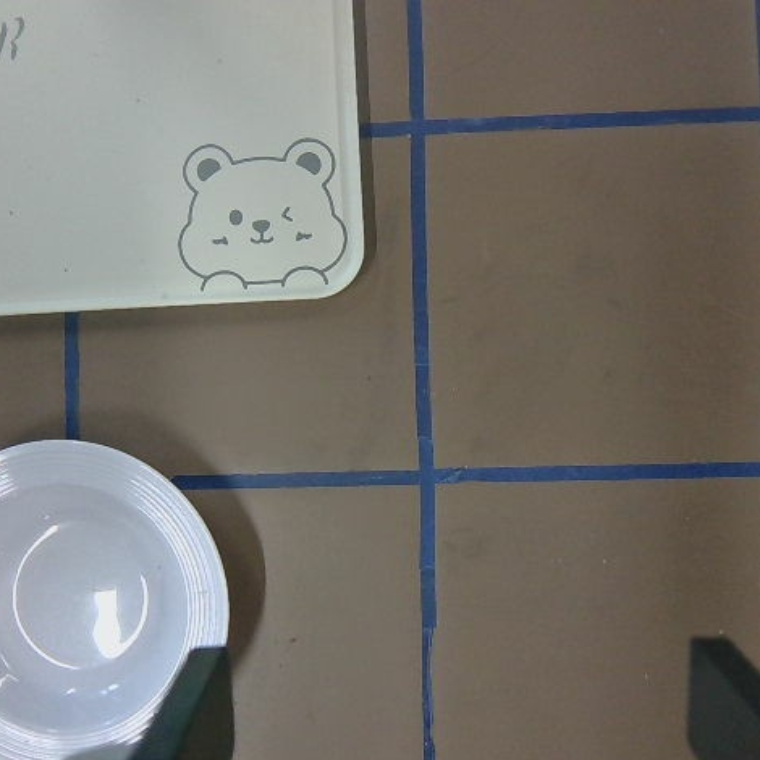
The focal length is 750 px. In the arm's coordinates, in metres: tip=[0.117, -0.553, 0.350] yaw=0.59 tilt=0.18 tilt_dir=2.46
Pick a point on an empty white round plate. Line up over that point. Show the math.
Empty white round plate: pixel (60, 608)
Where the gripper would land: (447, 512)
Error right in the image ≈ -0.269 m
Error up in the image ≈ -0.063 m
Image right, in the arm's axes = (cos(yaw), sin(yaw)) = (cos(0.59), sin(0.59)) = (0.831, 0.556)
Image up, in the arm's axes = (-sin(yaw), cos(yaw)) = (-0.556, 0.831)
Move = error right × image right + error up × image up = -0.269 × (0.831, 0.556) + (-0.063) × (-0.556, 0.831) = (-0.189, -0.202) m
New position = tip + move = (0.117, -0.553) + (-0.189, -0.202) = (-0.072, -0.755) m
Distance to move = √((-0.189)² + (-0.202)²) = 0.277 m
Lined up before moving (within 0.02 m)? 0.277 ≥ 0.02, so no
